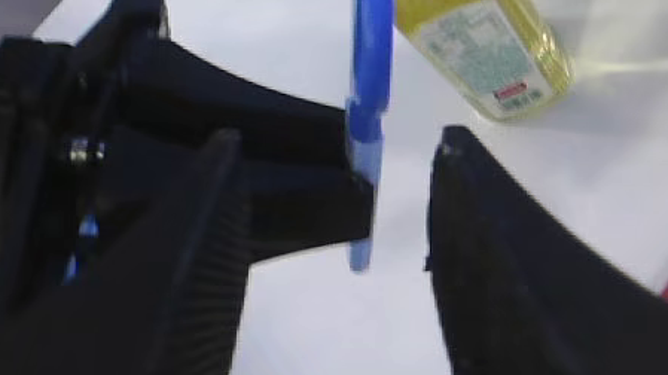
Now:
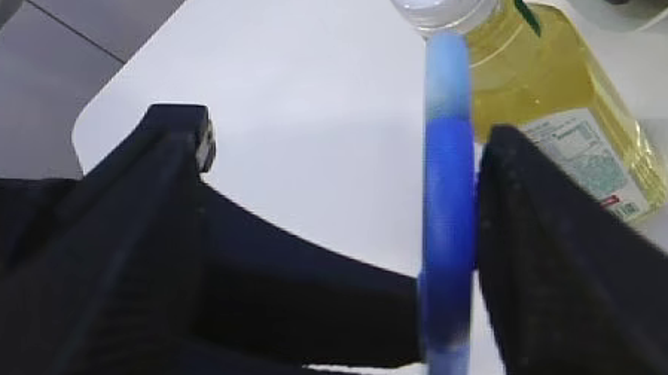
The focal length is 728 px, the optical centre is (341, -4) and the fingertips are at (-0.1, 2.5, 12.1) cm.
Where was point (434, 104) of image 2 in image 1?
out of view
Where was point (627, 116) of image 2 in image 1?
[533, 13]
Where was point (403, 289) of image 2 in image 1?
[336, 116]
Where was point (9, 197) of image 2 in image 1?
[31, 48]
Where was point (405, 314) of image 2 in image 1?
[337, 134]
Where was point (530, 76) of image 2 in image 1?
out of view
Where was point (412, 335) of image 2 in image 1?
[342, 149]
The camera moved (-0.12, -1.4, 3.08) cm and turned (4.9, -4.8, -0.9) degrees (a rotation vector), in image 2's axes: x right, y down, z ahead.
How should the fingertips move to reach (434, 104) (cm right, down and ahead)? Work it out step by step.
Same point in image 1: out of view, so can't triangulate
Depth by eye ≈ 11.2 cm
Right of the camera = (x − centre x) × depth / focal length = (434 − 341) × 11.2 / 728 = 1.4 cm
Down from the camera = (y − centre y) × depth / focal length = (104 − (-4)) × 11.2 / 728 = 1.7 cm
Offset = (right, down, depth) − fingertips = (1.4, 1.7, 11.2) − (-0.1, 2.5, 12.1) = (1.5, -0.8, -0.9) cm
Would closing now pinch that exact spot? maybe
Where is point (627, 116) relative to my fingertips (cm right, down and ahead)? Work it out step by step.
Same point in image 1: (533, 13)
Lens distortion: small
Without the rotation = (533, 13) rotated by (-4.9, 4.8, 0.9) degrees = (600, 80)
Parallax in y = 80 − 116 = -36 px
Pixels from centre = 80 − (-4) = 84 px
Depth = (focal length × move down − pixels from centre × move ahead) / parallax = (728 × (-1.4) − 84 × 3.08) / (-36) = (-1019.2 − 258.72) / (-36) = -1277.92 / (-36) = 35.5 cm
Right of the camera = (x − centre x) × depth / focal length = (627 − 341) × 35.5 / 728 = 13.9 cm
Down from the camera = (y − centre y) × depth / focal length = (116 − (-4)) × 35.5 / 728 = 5.9 cm
Offset = (right, down, depth) − fingertips = (13.9, 5.9, 35.5) − (-0.1, 2.5, 12.1) = (14.0, 3.4, 23.4) cm
Would closing now pinch that exact spot? no
